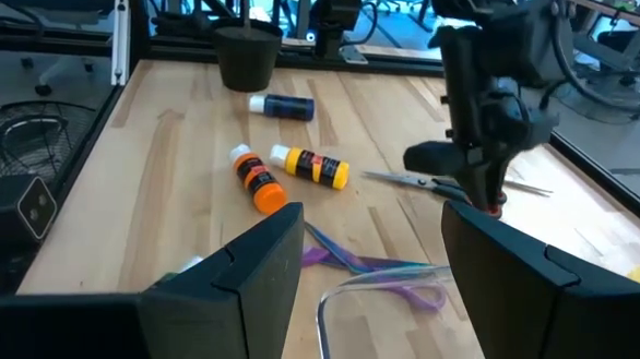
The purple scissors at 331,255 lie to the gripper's left.
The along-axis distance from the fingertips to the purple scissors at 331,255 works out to 0.207 meters.
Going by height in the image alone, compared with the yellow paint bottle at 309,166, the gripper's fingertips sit lower.
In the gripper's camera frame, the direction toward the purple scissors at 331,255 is down.
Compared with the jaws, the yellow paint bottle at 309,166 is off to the left.
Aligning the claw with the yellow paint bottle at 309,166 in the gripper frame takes 0.059 meters left and 0.104 meters down.
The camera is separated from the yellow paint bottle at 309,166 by 0.436 meters.
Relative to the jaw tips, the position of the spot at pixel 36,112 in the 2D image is higher.
